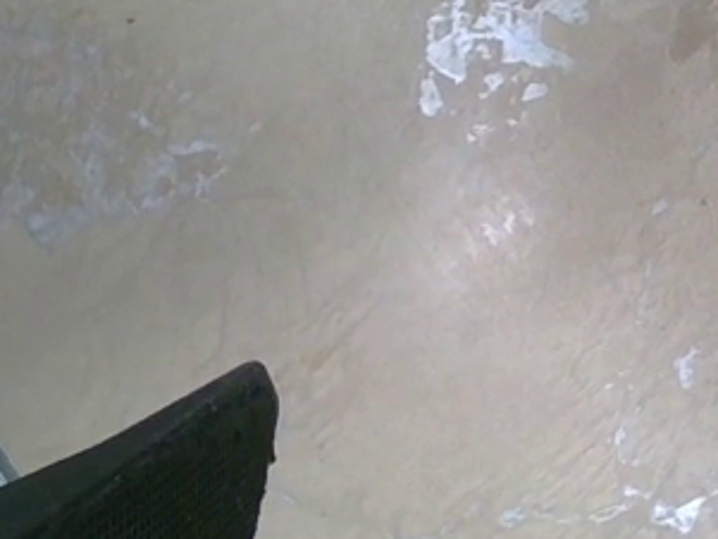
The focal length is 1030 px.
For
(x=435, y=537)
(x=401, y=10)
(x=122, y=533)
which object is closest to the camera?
(x=122, y=533)

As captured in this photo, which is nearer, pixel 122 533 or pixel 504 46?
pixel 122 533

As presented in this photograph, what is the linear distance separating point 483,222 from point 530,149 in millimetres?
28

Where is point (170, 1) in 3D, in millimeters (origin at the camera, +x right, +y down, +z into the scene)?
(-57, -85, 339)

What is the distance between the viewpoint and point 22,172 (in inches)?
14.34

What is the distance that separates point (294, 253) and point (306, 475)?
0.074 m

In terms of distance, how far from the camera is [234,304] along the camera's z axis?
0.351 m

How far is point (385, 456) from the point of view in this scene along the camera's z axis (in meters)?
0.346

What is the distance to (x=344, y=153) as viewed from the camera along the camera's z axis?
332 mm

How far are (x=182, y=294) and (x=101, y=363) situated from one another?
38 mm

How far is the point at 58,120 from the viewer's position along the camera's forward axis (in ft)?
1.173

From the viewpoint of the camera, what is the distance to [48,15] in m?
0.352

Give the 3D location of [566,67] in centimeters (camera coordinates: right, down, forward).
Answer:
(6.3, -6.2, 30.6)

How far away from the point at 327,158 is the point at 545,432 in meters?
0.111

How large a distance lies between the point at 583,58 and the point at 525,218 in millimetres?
53

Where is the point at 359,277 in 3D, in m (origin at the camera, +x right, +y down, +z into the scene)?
(0.002, 0.002, 0.338)

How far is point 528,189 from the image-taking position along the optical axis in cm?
31.6

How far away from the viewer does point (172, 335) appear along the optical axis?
359mm

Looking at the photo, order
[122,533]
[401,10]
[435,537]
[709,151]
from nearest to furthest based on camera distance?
[122,533], [709,151], [401,10], [435,537]

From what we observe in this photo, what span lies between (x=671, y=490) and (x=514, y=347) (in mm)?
68

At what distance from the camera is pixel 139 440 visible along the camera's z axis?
0.118 metres

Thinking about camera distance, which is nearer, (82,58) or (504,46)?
(504,46)
